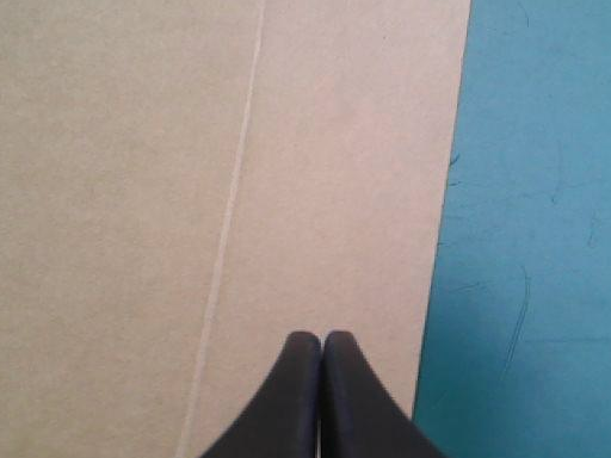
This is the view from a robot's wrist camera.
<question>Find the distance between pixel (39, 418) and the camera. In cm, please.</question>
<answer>roughly 29 centimetres</answer>
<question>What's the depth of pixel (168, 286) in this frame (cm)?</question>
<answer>roughly 28 centimetres</answer>
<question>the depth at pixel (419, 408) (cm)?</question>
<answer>roughly 25 centimetres</answer>
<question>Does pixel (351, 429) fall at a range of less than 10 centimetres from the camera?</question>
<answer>yes</answer>
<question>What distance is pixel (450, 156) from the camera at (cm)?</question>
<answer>roughly 26 centimetres</answer>
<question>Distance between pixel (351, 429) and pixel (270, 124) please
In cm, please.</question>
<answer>roughly 22 centimetres</answer>
